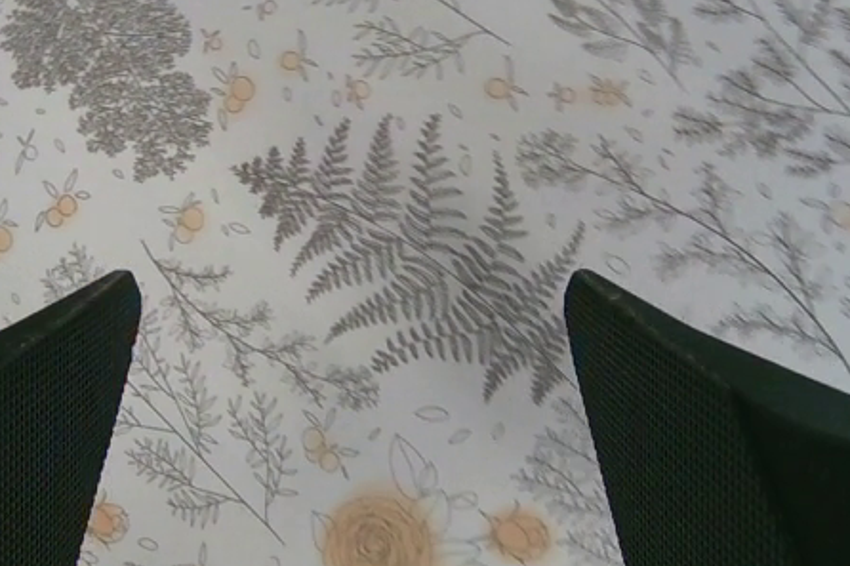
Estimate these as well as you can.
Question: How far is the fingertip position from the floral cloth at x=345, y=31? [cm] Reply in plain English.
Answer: That's about 19.0 cm.

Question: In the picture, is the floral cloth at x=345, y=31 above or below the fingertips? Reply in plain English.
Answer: The floral cloth at x=345, y=31 appears above the fingertips in the picture.

